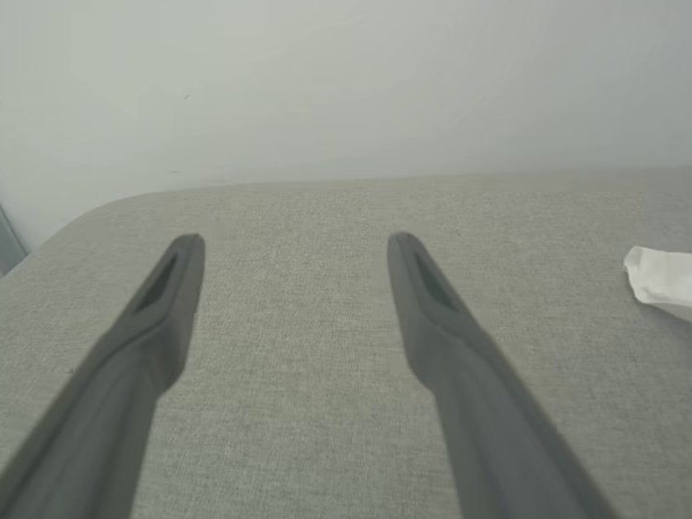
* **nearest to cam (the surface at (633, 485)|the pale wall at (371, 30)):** The surface at (633, 485)
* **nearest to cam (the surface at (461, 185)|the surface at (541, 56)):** The surface at (461, 185)
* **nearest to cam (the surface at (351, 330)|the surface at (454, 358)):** The surface at (454, 358)
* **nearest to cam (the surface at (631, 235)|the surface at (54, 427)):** The surface at (54, 427)
